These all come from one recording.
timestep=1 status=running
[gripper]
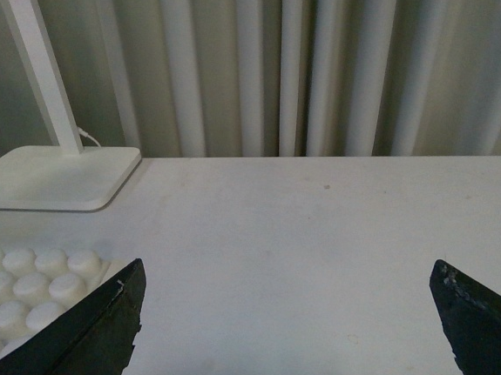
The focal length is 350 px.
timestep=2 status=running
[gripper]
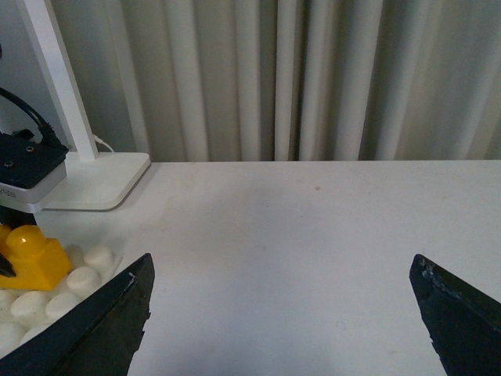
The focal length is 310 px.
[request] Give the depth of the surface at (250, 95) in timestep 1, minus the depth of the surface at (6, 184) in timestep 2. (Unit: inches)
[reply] 12.9
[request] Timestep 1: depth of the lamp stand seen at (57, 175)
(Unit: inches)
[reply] 18.9
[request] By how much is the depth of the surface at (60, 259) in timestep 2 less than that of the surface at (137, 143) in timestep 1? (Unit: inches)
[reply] 12.1
